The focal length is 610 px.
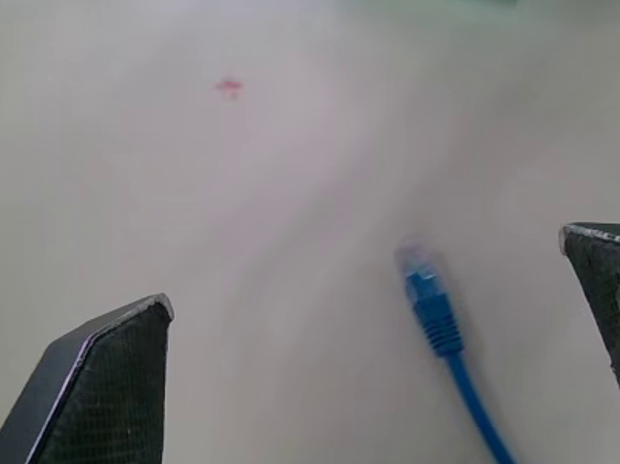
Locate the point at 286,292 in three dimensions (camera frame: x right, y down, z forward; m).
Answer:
(-0.008, 0.020, 0.203)

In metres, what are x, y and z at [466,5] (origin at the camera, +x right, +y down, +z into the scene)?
(0.064, -0.093, 0.253)

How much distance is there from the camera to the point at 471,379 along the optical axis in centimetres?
18.2

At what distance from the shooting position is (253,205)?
0.723 ft

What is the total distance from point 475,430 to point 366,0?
179mm

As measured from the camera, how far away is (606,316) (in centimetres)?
8.9

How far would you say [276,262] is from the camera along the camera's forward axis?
0.683 ft

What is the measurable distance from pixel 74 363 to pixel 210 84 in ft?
0.636

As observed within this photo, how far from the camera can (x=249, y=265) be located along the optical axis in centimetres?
20.9

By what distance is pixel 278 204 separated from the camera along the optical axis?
0.220m

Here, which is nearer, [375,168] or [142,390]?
[142,390]

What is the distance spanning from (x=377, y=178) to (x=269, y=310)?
0.061m

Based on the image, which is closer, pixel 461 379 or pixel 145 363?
pixel 145 363

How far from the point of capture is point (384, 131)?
22.7cm

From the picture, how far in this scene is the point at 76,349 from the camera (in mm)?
76

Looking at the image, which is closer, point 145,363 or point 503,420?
point 145,363
